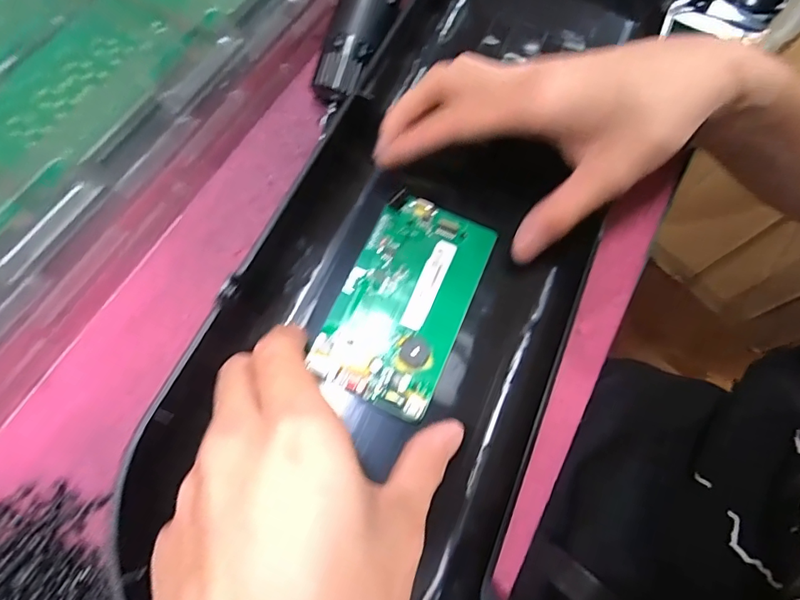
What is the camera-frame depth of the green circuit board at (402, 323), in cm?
24.5
